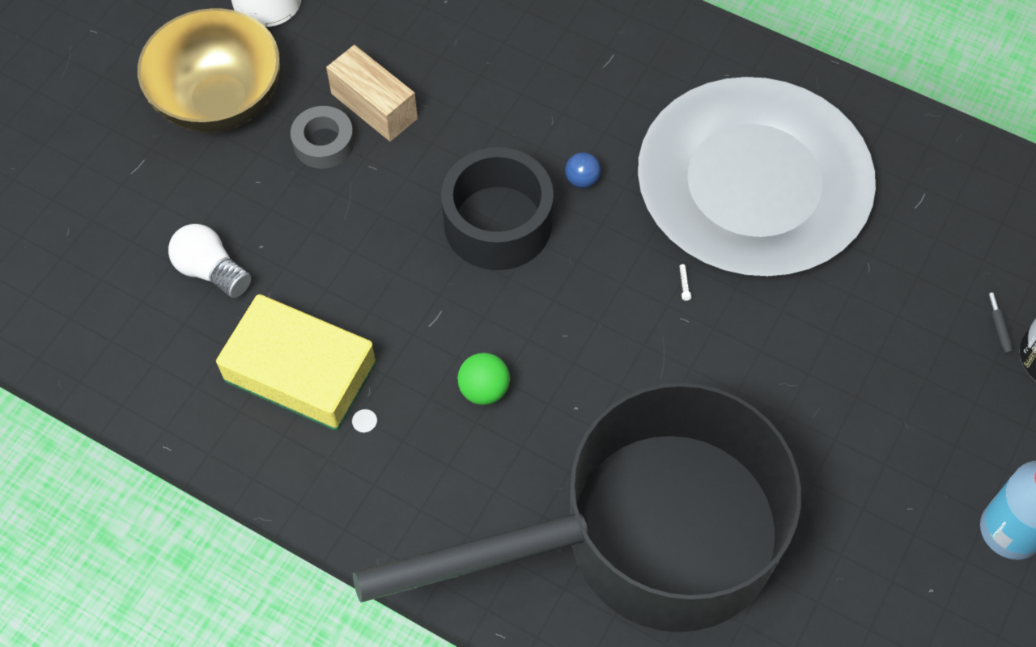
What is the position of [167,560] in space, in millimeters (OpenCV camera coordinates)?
(-432, 292, 1789)

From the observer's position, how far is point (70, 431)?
6.133ft

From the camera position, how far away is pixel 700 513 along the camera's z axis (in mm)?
1159

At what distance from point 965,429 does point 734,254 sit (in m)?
0.242

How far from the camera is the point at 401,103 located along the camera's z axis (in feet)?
4.262

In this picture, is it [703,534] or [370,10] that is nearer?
[703,534]

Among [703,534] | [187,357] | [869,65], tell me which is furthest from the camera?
[869,65]

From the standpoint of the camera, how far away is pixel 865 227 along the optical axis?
128.6 centimetres

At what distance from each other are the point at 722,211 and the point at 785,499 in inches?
11.63

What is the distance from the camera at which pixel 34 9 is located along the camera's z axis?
1.402 meters

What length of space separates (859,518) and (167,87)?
726 mm

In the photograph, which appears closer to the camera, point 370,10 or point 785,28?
point 370,10

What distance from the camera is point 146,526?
5.937ft

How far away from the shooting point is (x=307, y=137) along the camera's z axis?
132.9 centimetres

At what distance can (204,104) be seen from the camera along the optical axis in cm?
134.4

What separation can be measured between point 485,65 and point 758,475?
1.560 feet

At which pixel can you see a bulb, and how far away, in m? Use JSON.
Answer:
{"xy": [206, 259], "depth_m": 1.229}

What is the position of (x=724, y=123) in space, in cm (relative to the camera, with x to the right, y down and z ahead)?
(18.9, -18.3, 133.1)

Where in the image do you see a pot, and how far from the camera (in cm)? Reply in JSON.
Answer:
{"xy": [653, 513], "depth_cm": 115.9}
